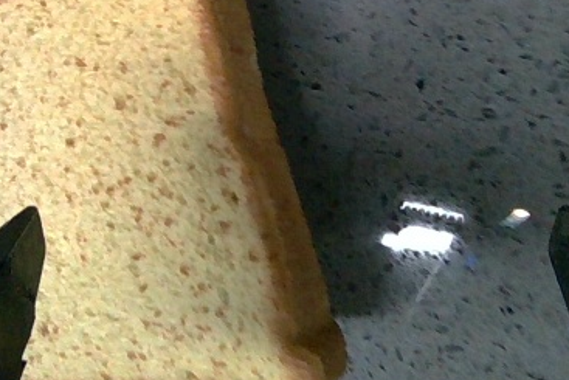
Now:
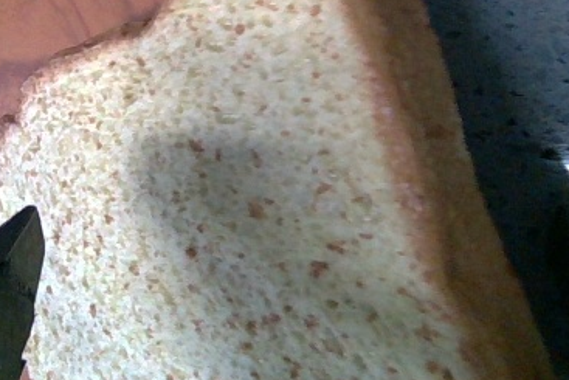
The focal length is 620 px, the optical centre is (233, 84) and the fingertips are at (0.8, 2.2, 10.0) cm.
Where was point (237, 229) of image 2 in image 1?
[105, 119]
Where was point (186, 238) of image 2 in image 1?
[66, 131]
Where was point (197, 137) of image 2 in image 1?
[82, 55]
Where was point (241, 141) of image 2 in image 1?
[113, 56]
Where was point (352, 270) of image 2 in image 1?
[180, 136]
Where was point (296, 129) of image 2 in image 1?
[151, 45]
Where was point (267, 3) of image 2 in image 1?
out of view
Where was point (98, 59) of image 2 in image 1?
[7, 2]
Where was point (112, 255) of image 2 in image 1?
[3, 155]
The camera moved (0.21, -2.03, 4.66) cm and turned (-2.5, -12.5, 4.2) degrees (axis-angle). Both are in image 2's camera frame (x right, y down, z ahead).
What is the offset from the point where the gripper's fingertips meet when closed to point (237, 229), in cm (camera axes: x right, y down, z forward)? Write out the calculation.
Same point in image 1: (105, 119)
Lens distortion: small
With the camera's turn undone = (105, 119) rotated by (2.5, 12.5, -4.2) degrees = (244, 96)
Parallax in y = 96 - 229 = -133 px
Pixels from centre = 96 - 84 = 12 px
Depth = (focal length * move down - pixels from centre * move ahead) / parallax = (620 * (-2.03) - 12 * 4.66) / (-133) = (-1258.6 - 55.92) / (-133) = -1314.52 / (-133) = 9.9 cm
Right of the camera = (x - centre x) * depth / focal length = (237 - 233) * 9.9 / 620 = 0.1 cm
Down from the camera = (y - centre y) * depth / focal length = (229 - 84) * 9.9 / 620 = 2.3 cm
Offset = (right, down, depth) - fingertips = (0.1, 2.3, 9.9) - (0.8, 2.2, 10.0) = (-0.7, 0.1, -0.1) cm
Between the fingers? yes
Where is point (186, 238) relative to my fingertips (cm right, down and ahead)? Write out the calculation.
Same point in image 1: (66, 131)
Lens distortion: small
With the camera's turn undone = (66, 131) rotated by (2.5, 12.5, -4.2) degrees = (208, 109)
Parallax in y = 109 - 238 = -129 px
Pixels from centre = 109 - 84 = 25 px
Depth = (focal length * move down - pixels from centre * move ahead) / parallax = (620 * (-2.03) - 25 * 4.66) / (-129) = (-1258.6 - 116.5) / (-129) = -1375.1 / (-129) = 10.7 cm
Right of the camera = (x - centre x) * depth / focal length = (186 - 233) * 10.7 / 620 = -0.8 cm
Down from the camera = (y - centre y) * depth / focal length = (238 - 84) * 10.7 / 620 = 2.7 cm
Offset = (right, down, depth) - fingertips = (-0.8, 2.7, 10.7) - (0.8, 2.2, 10.0) = (-1.6, 0.5, 0.7) cm
Between the fingers? yes
